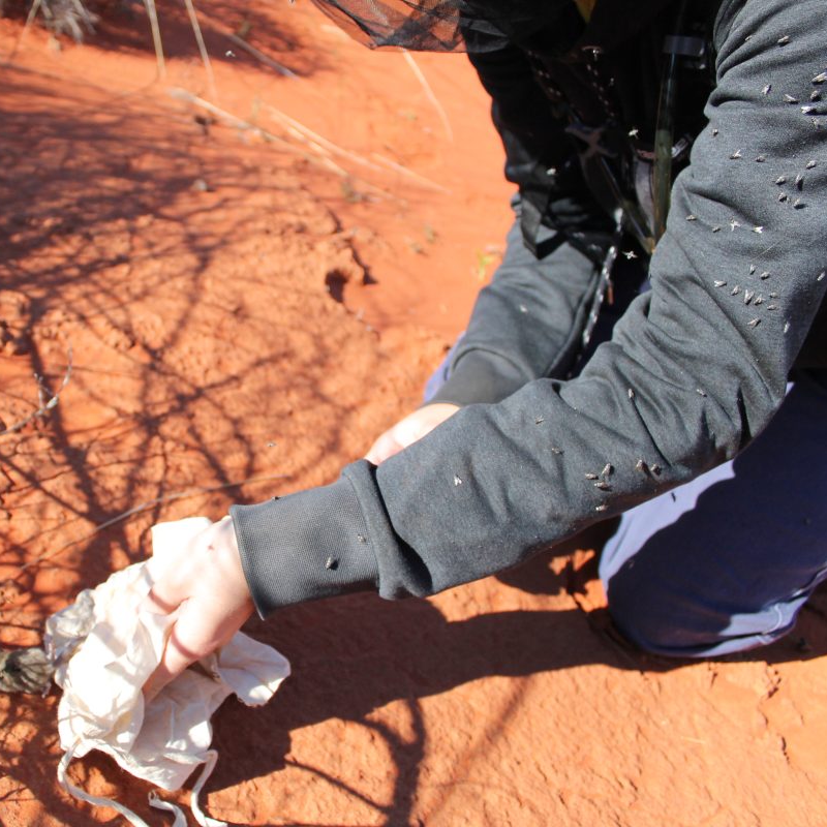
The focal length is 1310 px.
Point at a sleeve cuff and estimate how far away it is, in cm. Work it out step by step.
Location: (304, 547)
Opposite edges: (241, 559), (369, 533)
Apparent span = sqrt((369 - 241)**2 + (559 - 533)**2) = 131 px
Real span ~ 7.5 cm
Depth = focal length * real span / apparent span = 1310 * 7.5 / 131 = 75.0 cm
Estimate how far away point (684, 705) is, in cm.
98.9
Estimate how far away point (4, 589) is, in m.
0.922
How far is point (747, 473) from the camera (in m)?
0.990
